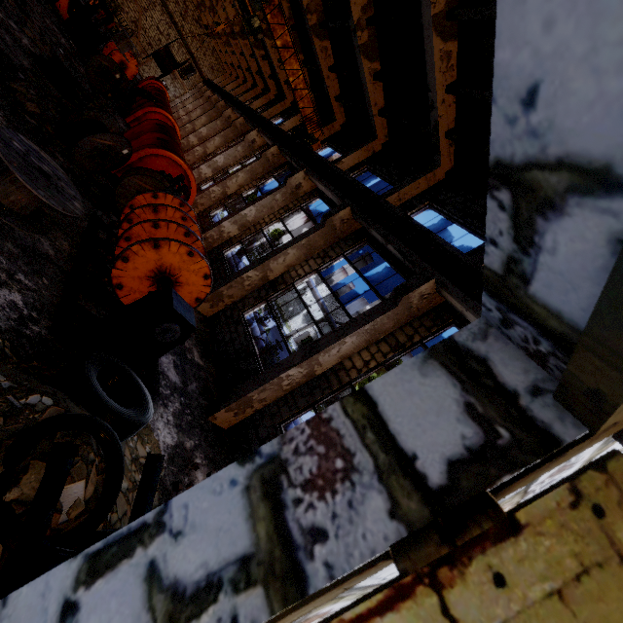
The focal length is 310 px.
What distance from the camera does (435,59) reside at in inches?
347

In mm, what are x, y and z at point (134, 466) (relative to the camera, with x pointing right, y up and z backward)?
(-2656, -2334, -4684)

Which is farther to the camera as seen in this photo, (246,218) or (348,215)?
(246,218)

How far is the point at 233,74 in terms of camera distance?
3944cm

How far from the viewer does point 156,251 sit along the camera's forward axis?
6.16 m

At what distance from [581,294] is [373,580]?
2.74 feet

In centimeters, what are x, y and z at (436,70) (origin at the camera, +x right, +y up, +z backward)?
(361, 695, -899)

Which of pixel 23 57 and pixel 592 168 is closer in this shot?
pixel 592 168

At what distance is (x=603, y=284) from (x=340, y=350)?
7.56 metres

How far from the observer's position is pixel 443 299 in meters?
8.15

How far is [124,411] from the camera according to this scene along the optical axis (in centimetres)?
438

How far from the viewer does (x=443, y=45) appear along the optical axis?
8.64m

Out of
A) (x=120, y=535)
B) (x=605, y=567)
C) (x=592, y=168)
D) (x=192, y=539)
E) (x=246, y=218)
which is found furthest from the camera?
(x=246, y=218)

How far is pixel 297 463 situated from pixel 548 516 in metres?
0.47

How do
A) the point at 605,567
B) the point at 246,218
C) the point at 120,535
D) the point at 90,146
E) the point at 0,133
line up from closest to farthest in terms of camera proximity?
1. the point at 605,567
2. the point at 120,535
3. the point at 0,133
4. the point at 90,146
5. the point at 246,218

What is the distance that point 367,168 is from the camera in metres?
14.0

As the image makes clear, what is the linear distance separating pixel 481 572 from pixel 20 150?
7.57m

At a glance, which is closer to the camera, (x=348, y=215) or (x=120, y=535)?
(x=120, y=535)

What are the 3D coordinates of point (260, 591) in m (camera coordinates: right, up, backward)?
(-0.10, -0.53, -0.59)

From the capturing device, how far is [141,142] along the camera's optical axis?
12.0 metres

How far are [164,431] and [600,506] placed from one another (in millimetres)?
6762

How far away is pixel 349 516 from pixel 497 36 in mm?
782

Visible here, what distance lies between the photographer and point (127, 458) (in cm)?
453
